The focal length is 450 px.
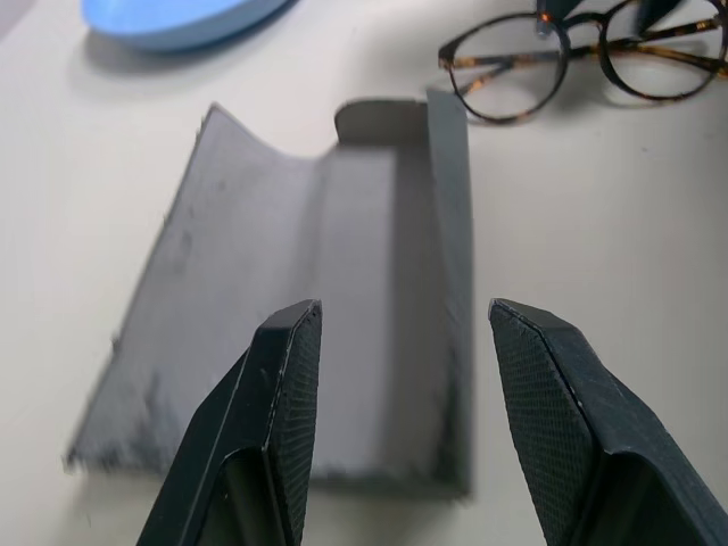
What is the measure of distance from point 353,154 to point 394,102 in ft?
0.097

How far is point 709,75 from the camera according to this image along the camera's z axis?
7.06 inches

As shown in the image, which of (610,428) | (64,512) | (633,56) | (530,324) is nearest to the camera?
(610,428)

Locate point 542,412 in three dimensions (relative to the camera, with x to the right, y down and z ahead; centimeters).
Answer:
(2.9, 2.2, 7.3)

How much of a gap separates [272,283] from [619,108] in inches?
6.19

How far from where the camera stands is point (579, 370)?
6.8cm

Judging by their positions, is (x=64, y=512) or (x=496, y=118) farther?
(x=496, y=118)

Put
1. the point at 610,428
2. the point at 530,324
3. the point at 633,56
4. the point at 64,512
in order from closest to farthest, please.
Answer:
the point at 610,428 → the point at 530,324 → the point at 64,512 → the point at 633,56

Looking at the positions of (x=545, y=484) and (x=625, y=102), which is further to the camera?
(x=625, y=102)

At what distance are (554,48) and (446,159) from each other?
10.5 cm

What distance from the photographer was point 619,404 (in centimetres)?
6.2

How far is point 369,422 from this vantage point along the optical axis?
137 mm

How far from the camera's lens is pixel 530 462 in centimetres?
7.9

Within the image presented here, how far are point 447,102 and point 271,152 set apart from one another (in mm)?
93

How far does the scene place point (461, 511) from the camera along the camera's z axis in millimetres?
106

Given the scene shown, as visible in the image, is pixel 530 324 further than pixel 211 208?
No

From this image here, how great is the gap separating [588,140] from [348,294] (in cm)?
11.3

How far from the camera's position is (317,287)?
175 millimetres

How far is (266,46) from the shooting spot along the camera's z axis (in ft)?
0.924

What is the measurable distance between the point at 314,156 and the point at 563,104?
11.2 centimetres

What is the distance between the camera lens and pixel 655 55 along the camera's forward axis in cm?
19.1

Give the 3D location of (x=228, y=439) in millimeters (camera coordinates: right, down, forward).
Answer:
(-18, 22, 60)

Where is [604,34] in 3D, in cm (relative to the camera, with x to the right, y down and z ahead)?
(10.9, -10.9, 20.3)
